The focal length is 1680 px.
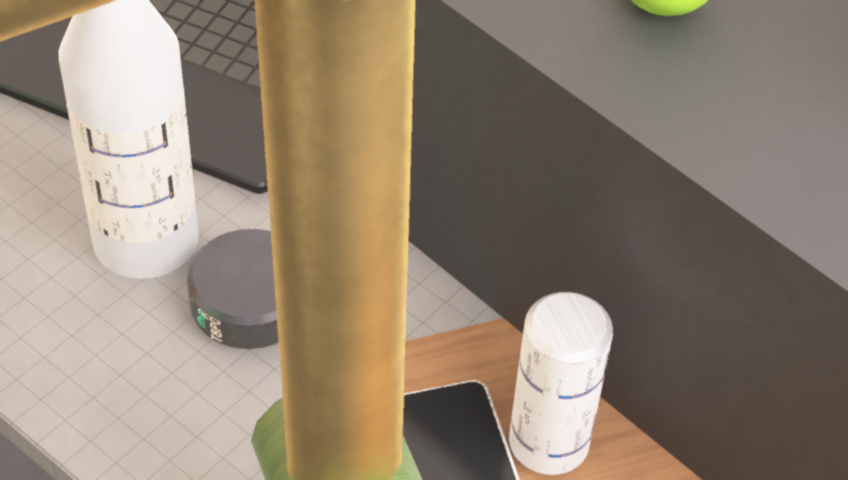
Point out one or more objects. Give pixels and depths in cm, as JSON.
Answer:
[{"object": "can", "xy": [559, 382], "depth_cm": 101.1}]

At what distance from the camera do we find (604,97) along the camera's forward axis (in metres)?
0.973

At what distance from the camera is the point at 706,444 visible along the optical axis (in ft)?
3.515

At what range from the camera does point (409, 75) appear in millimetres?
675

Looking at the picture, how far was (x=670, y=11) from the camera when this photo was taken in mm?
996

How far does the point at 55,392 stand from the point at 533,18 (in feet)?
1.339

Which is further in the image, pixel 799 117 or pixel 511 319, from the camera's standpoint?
pixel 511 319

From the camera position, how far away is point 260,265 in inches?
45.52

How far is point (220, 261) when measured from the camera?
3.796ft

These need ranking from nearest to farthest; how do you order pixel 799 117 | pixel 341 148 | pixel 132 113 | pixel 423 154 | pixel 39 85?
pixel 341 148
pixel 799 117
pixel 132 113
pixel 423 154
pixel 39 85

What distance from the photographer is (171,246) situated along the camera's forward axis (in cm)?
117.5

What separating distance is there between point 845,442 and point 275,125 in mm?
443

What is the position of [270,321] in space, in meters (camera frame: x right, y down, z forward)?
(-0.104, 0.055, 1.131)

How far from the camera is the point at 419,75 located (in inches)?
42.75

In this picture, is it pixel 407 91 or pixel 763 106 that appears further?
pixel 763 106

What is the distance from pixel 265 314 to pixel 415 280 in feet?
0.405

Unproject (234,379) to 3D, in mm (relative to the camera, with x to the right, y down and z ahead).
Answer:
(-129, 95, 1137)

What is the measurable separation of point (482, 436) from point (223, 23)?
17.02 inches
